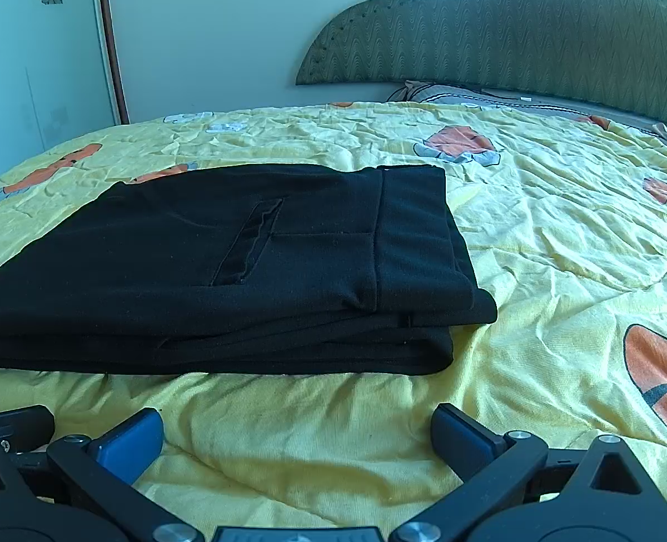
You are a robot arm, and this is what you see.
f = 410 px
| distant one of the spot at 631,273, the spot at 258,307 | spot at 631,273 |
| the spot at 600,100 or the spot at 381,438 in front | spot at 381,438 |
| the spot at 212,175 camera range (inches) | 12 |
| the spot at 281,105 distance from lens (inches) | 57 |
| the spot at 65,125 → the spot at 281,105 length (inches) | 31 |
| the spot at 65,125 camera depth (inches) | 45 |
